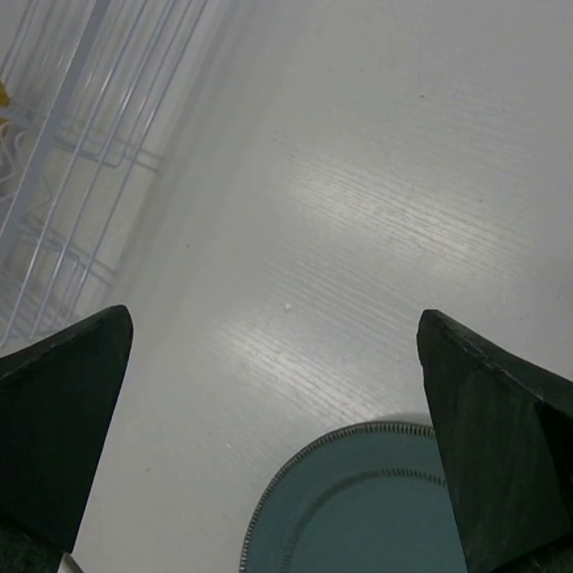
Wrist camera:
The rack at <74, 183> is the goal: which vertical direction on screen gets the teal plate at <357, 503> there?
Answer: Up
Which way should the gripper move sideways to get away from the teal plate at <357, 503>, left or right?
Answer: Left
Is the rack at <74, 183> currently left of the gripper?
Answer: Yes
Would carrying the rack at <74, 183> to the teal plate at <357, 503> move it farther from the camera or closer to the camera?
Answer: Closer
